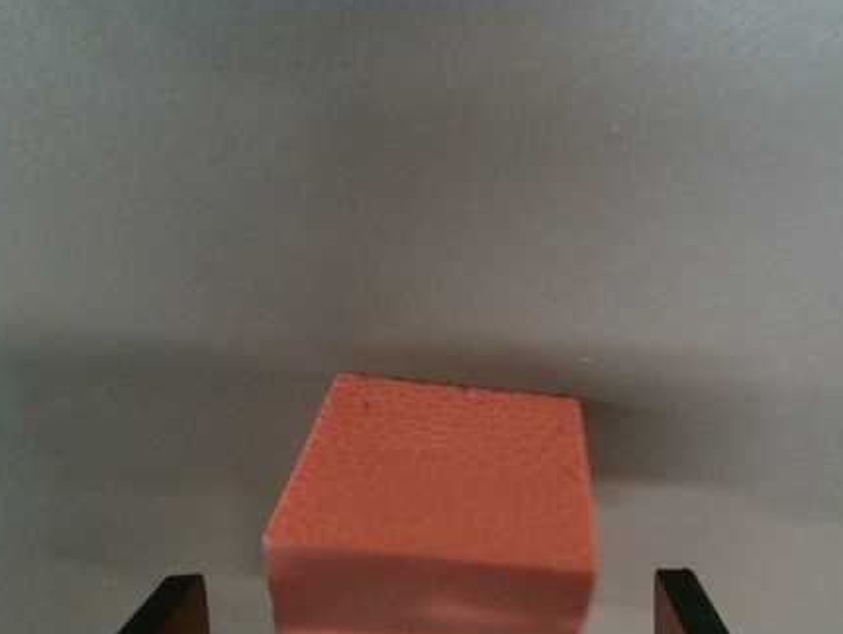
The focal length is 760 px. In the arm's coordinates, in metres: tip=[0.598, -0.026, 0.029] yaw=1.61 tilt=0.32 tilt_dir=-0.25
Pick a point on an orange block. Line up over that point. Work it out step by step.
Orange block: pixel (432, 538)
Where the gripper would land: (433, 587)
Offset right in the image ≈ 0.002 m
Offset up in the image ≈ 0.025 m
Image right, in the arm's axes = (cos(yaw), sin(yaw)) = (cos(1.61), sin(1.61)) = (-0.039, 0.999)
Image up, in the arm's axes = (-sin(yaw), cos(yaw)) = (-0.999, -0.039)
Move = offset right · image right + offset up · image up = 0.002 · (-0.039, 0.999) + 0.025 · (-0.999, -0.039) = (-0.025, 0.001) m
Target = tip + move = (0.598, -0.026) + (-0.025, 0.001) = (0.573, -0.025) m
Length of the move = √((-0.025)² + 0.001²) = 0.025 m
Already lined up (within 0.02 m)? 0.025 ≥ 0.02, so no
